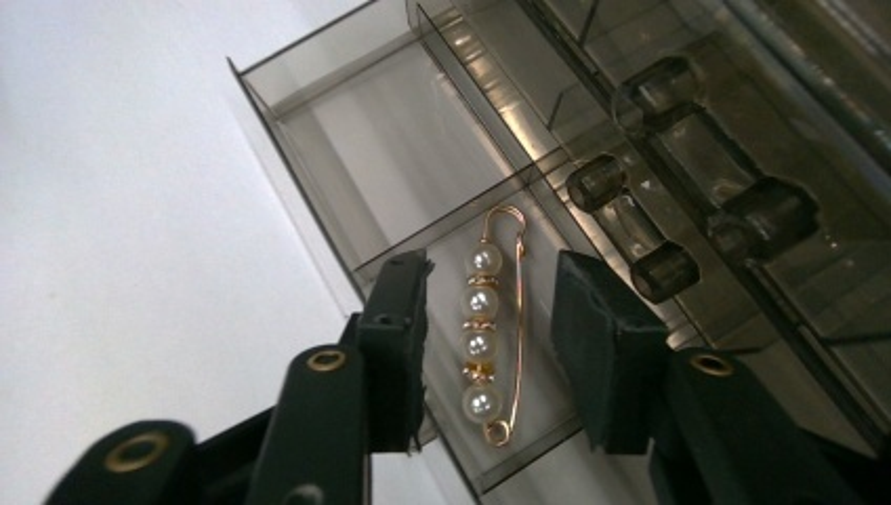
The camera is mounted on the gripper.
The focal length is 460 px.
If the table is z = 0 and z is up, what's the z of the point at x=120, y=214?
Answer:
0.0 centimetres
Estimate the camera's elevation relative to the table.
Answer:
15.1 centimetres
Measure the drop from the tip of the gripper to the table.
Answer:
4.1 centimetres
